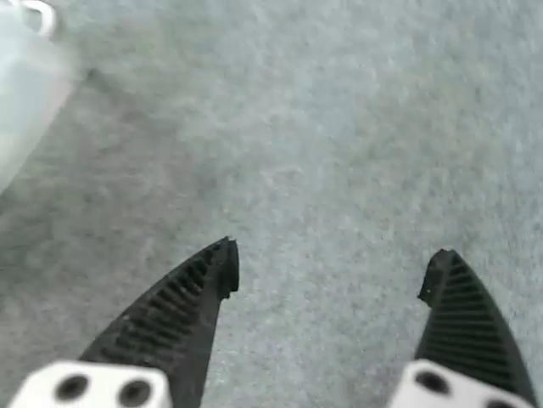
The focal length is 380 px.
Measured from the camera, pixel x=527, y=291 is 269mm away.
The distance of pixel x=357, y=180 from pixel x=415, y=328 is about 107mm.
Seen from the camera, pixel x=143, y=253 lies at a depth of 248mm.
Measured point to point, pixel x=143, y=253 and pixel x=524, y=118 are 278mm apart.
Seen from the camera, pixel x=524, y=118 lies at a depth of 272mm.
distance from pixel x=471, y=208 to pixel x=527, y=291 is roughly 70mm
